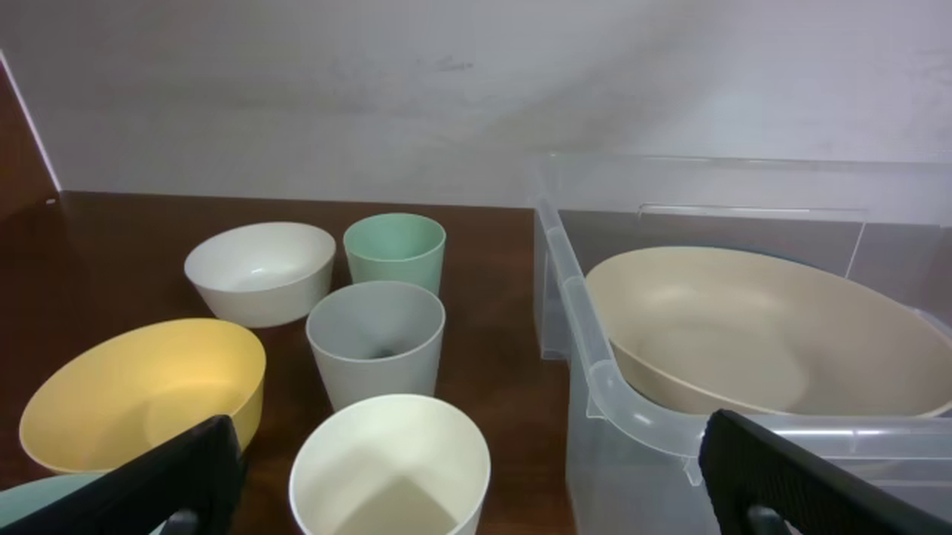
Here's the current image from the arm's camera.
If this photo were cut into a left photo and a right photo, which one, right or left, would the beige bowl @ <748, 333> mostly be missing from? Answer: left
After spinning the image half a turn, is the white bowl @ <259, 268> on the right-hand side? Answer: yes
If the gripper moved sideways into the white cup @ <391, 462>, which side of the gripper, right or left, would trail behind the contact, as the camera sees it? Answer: right
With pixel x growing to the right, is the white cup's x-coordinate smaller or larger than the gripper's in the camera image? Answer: smaller
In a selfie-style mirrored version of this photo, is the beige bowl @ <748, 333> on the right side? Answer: no
